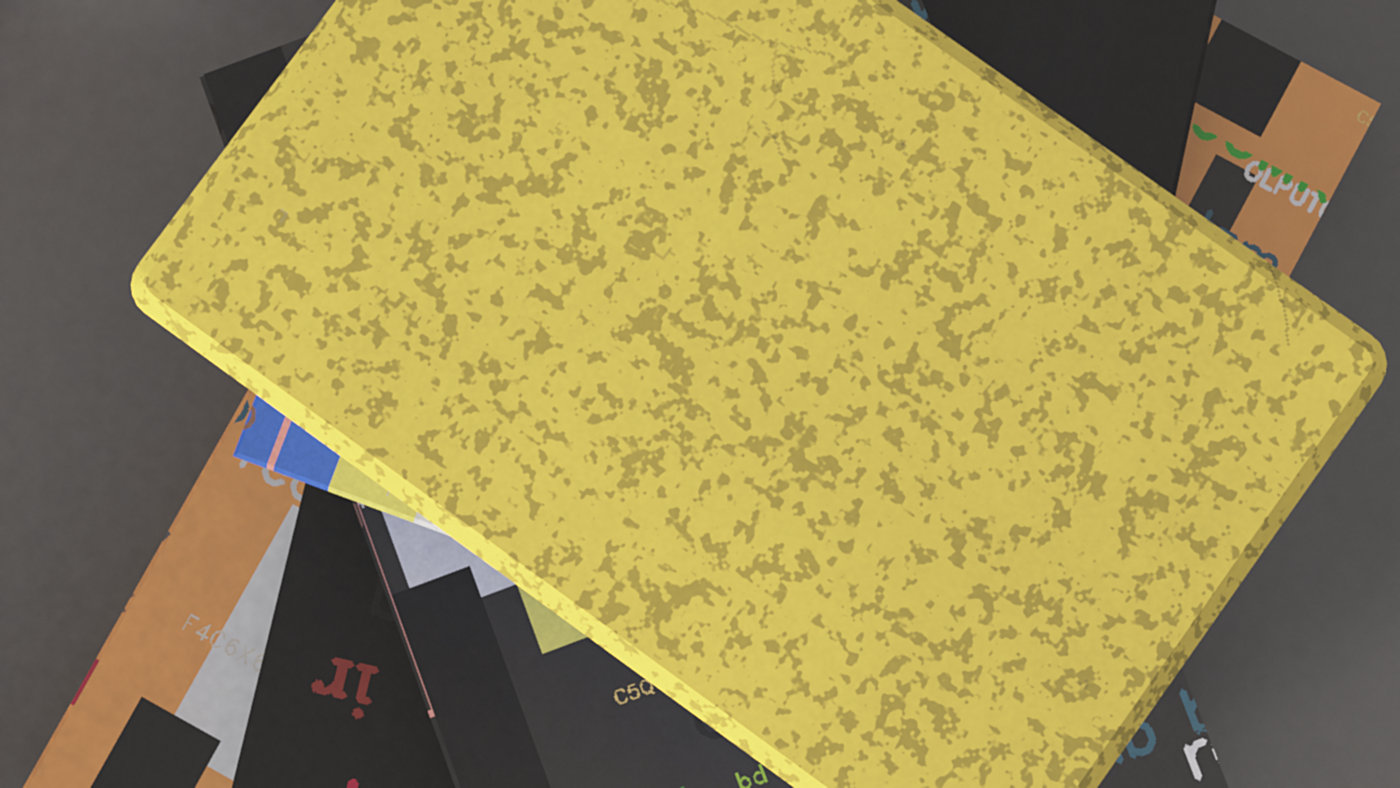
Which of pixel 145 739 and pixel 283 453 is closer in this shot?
pixel 283 453

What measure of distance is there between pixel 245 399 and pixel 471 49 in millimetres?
215

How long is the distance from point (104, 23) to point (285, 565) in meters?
0.119

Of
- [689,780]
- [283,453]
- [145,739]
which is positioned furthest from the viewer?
[145,739]

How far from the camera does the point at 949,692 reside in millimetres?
230

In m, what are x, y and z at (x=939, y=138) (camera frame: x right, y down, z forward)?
(0.024, -0.026, 0.235)

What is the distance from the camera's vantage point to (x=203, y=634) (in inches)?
17.07

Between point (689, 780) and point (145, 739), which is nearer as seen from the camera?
point (689, 780)

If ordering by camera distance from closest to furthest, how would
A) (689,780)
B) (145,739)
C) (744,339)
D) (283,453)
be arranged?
(744,339) → (283,453) → (689,780) → (145,739)

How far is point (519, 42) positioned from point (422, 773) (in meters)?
0.211

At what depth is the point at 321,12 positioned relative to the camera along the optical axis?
18.02 inches

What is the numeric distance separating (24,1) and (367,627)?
0.480ft

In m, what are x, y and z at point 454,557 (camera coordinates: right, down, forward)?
(-0.043, 0.029, 0.405)

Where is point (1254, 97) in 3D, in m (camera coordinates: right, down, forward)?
(0.106, -0.056, 0.441)

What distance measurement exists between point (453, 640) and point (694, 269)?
7.25 inches

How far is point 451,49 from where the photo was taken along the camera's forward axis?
0.236 m

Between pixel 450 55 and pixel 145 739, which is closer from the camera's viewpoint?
pixel 450 55

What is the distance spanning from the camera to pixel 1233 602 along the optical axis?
0.446 meters

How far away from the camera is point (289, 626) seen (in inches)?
16.52

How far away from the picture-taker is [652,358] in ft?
0.765

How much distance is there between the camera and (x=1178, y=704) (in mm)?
402

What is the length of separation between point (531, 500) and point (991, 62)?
22.0 centimetres

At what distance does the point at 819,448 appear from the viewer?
232 mm
